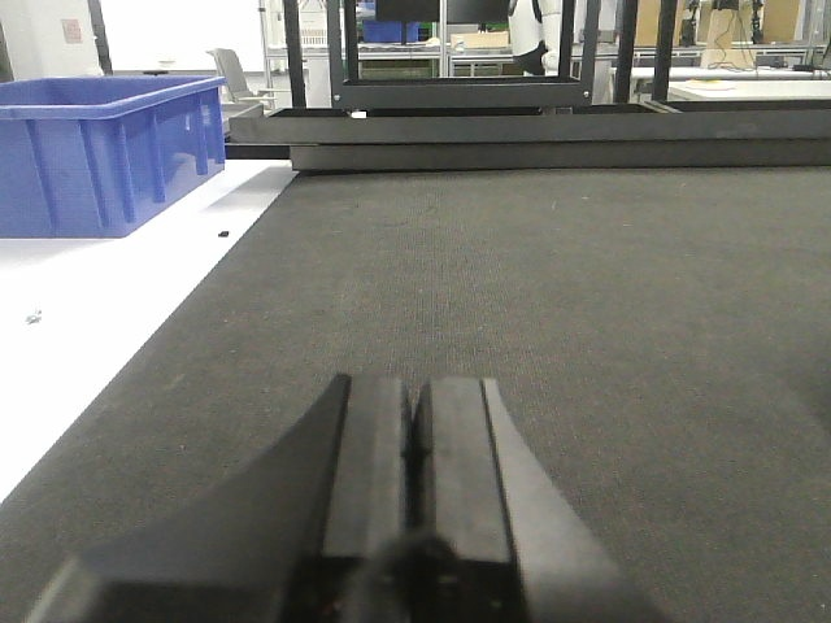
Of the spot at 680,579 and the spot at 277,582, the spot at 277,582 is higher.
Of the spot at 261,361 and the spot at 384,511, the spot at 384,511 is higher.
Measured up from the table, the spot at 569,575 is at 158 millimeters.
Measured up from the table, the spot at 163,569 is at 166 millimeters.
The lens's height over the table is 215 millimeters.
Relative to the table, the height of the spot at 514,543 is 158 millimeters.
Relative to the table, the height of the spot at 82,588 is 169 millimeters.
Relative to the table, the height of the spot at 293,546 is 164 millimeters.
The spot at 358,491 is 159 millimeters above the table.
